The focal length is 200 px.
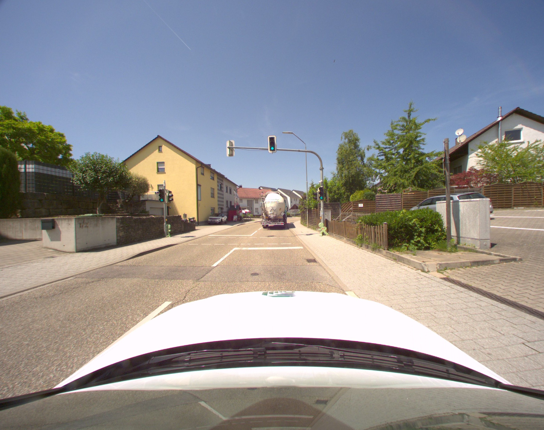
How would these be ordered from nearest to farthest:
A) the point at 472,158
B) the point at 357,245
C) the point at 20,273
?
the point at 20,273 → the point at 357,245 → the point at 472,158

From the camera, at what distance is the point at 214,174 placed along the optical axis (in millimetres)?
31437

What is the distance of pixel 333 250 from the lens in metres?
7.96

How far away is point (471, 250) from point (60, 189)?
19.7m

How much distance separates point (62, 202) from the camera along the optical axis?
11954 mm

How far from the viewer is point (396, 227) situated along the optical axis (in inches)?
257

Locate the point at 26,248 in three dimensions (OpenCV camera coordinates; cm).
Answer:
(-901, 123, 735)

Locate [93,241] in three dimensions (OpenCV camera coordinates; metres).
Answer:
(-7.40, 1.13, 8.26)

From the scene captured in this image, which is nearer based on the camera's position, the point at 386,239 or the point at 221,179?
the point at 386,239

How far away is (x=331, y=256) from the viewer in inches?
276

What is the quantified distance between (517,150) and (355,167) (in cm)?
1221

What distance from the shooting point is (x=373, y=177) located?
23131mm

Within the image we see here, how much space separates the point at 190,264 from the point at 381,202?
14889mm

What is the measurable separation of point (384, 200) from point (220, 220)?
19.2 metres

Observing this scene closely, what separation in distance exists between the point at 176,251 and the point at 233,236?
20.7 feet

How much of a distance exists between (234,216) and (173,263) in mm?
30397

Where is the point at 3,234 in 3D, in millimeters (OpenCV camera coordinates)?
(-12443, 934, 9314)

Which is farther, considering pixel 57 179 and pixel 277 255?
pixel 57 179

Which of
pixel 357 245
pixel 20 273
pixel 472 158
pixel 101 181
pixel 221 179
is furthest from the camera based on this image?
pixel 221 179

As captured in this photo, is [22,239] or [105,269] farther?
[22,239]

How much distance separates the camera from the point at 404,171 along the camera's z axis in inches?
971

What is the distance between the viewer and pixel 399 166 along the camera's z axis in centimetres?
2064

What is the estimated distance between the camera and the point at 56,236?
757 cm
